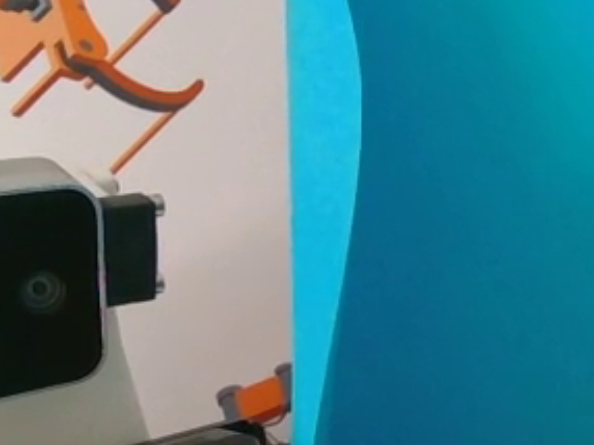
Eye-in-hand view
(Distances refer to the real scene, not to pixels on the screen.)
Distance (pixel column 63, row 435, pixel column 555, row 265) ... 112 millimetres
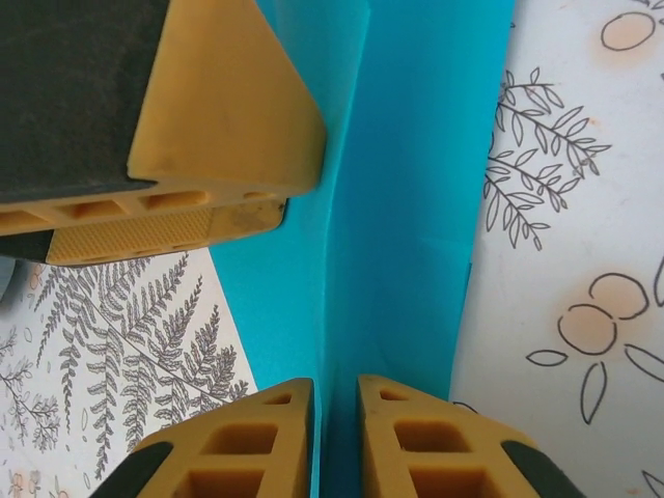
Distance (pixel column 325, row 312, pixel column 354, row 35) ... 70 millimetres
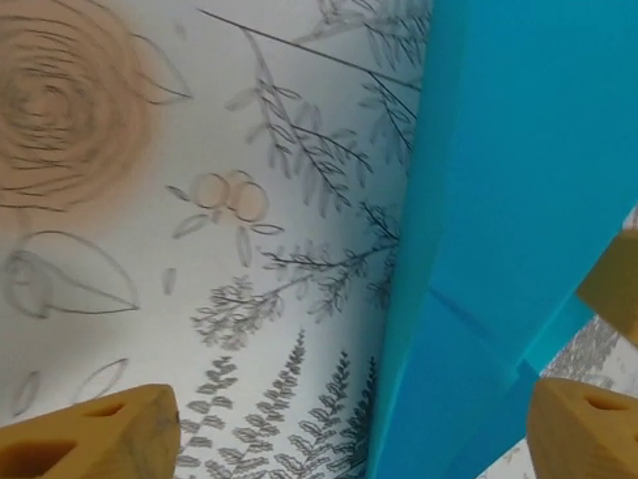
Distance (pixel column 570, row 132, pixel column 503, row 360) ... 62 millimetres
